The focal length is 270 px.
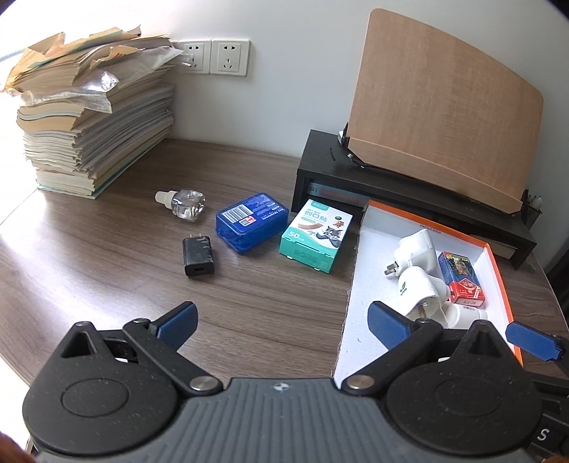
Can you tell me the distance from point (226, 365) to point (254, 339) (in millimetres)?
40

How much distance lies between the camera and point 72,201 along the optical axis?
36.9 centimetres

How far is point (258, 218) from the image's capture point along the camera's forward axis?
34.2cm

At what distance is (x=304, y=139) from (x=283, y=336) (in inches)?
16.99

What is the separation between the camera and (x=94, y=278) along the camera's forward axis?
0.268m

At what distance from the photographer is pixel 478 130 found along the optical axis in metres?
0.338

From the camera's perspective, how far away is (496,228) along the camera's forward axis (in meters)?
0.349

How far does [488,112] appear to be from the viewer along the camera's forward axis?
0.317 meters

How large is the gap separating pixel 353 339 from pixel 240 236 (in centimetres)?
17.5

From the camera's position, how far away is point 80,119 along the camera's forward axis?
0.289 meters

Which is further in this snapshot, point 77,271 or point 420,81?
point 420,81

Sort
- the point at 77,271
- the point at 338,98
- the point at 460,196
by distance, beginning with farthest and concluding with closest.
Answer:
the point at 338,98
the point at 460,196
the point at 77,271

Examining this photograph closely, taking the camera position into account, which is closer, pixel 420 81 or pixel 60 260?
pixel 60 260

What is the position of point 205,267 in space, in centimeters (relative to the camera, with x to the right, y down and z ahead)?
(-8.9, 2.8, 29.5)

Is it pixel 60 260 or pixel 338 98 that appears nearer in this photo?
pixel 60 260

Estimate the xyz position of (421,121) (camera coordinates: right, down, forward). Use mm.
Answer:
(225, -197, 357)

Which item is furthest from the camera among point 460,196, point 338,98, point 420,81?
point 338,98

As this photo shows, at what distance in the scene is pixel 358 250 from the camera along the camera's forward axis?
0.364 metres

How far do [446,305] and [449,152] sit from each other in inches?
10.07

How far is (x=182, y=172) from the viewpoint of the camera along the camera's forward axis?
1.524 feet

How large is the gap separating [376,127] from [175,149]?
42.5 cm

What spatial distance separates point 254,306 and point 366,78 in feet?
1.211

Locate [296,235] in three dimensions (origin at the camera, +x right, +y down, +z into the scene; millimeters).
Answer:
(16, -10, 328)
